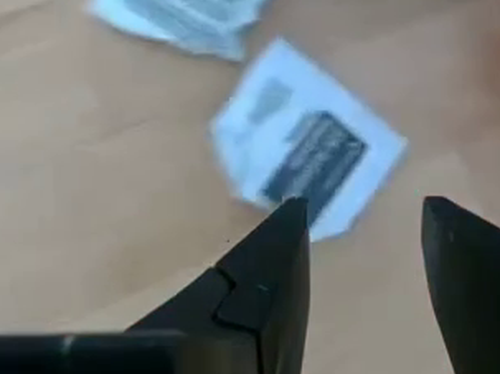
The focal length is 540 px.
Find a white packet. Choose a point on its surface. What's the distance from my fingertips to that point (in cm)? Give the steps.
Where the fingertips would meet: pixel (362, 215), depth ≈ 11.0 cm
White packet: pixel (306, 147), depth ≈ 17.0 cm
Ahead = object depth - fingertip depth = 17.0 - 11.0 = 6.0 cm
Right of the fingertips ≈ -1.2 cm
Down from the fingertips ≈ -1.1 cm
Straight-line distance = sqrt(ahead^2 + right^2 + down^2) = sqrt(6.0^2 + (-1.2)^2 + (-1.1)^2) = 6.2 cm
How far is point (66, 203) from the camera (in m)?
0.16
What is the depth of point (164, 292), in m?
0.16
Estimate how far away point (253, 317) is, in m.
0.06
